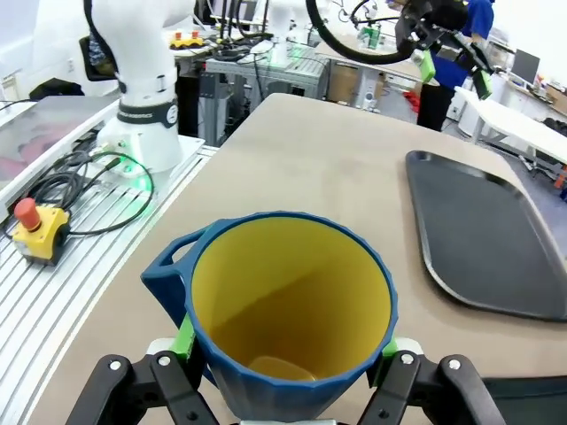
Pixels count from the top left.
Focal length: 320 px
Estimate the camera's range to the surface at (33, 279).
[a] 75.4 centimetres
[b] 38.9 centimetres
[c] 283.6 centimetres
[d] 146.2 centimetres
[b]
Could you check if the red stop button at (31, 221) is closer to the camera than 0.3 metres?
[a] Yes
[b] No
[b]
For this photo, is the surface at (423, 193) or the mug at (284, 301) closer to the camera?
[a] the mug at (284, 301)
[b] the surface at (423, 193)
[a]
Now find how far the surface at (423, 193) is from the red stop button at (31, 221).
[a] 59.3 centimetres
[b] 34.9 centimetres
[a]
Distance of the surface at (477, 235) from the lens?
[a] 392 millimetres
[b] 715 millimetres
[a]
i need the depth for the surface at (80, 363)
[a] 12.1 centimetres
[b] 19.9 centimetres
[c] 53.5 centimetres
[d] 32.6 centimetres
[b]
